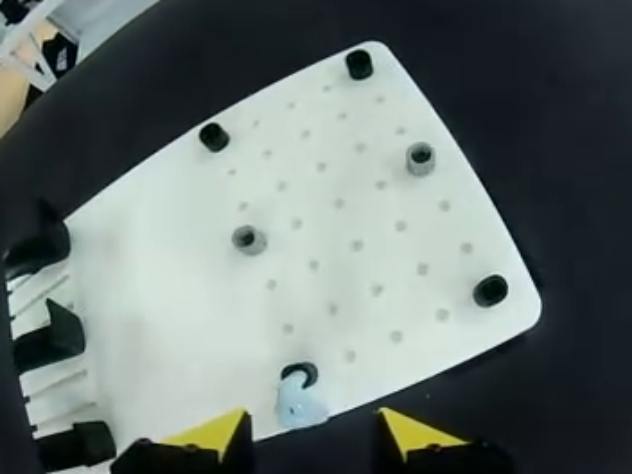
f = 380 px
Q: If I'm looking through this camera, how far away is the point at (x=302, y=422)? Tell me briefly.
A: That's 11.1 cm.
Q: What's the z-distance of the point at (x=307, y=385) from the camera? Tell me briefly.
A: About 14.1 cm.
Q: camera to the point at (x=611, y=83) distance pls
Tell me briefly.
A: The point at (x=611, y=83) sits about 15.2 cm away.
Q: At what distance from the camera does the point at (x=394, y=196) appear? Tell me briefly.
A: Approximately 15.8 cm.
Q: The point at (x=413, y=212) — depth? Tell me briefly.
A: About 15.4 cm from the camera.
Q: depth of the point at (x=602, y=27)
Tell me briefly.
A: It's 16.2 cm away.
